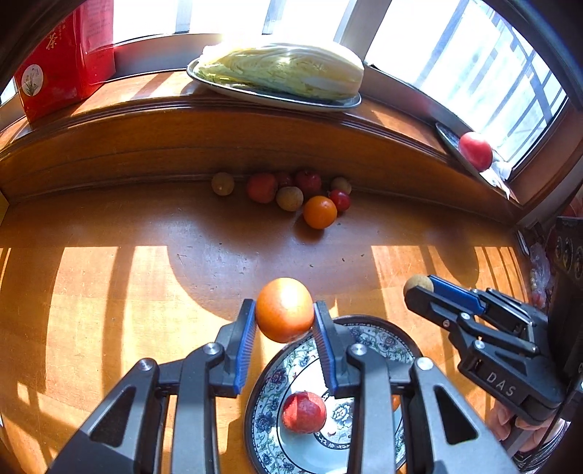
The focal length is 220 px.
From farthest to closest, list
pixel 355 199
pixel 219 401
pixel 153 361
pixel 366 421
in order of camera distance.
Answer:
pixel 355 199 → pixel 219 401 → pixel 153 361 → pixel 366 421

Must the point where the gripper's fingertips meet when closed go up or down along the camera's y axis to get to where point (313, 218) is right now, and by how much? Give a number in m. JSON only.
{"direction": "up", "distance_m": 0.064}

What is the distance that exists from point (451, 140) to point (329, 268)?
1.089ft

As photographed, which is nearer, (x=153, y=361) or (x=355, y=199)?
(x=153, y=361)

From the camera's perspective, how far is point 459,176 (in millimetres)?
264

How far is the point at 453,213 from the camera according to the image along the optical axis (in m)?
0.337

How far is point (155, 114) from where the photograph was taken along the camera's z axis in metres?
0.150

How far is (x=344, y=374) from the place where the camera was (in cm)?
6.9

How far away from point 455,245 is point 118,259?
46.0 centimetres

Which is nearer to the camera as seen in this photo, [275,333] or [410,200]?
[275,333]

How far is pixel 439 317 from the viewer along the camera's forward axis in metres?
0.111

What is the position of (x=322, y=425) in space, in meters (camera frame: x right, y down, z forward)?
(0.028, 0.122, 0.118)

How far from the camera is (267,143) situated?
204 millimetres

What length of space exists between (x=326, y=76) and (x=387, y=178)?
17.4 centimetres

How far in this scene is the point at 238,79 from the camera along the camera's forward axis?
6.29 inches

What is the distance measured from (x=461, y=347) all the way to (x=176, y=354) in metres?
0.193

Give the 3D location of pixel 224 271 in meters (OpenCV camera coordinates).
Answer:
(-0.050, 0.020, 0.188)

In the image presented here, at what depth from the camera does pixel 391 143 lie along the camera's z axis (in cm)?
21.4

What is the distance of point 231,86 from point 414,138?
0.222 metres

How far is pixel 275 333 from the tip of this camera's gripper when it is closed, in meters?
0.028

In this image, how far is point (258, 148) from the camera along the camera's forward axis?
0.685ft

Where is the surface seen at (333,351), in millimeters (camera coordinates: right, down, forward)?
(20, 40, 78)

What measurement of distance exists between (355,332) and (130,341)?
189mm

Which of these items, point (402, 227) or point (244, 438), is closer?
point (244, 438)

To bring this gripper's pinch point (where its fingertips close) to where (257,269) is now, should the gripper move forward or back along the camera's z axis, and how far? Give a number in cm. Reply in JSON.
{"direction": "forward", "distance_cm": 6.5}

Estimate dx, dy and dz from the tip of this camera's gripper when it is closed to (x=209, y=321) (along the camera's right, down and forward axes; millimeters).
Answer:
(-57, 23, 34)

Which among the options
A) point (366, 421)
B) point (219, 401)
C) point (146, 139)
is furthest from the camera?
point (146, 139)
